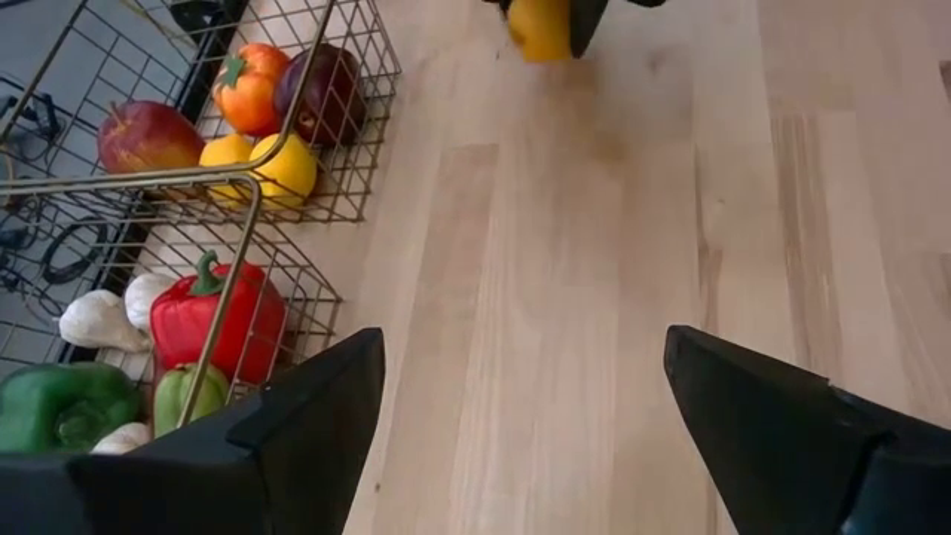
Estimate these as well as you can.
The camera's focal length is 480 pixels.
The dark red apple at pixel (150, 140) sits 42.3 cm from the gripper's fingertips.
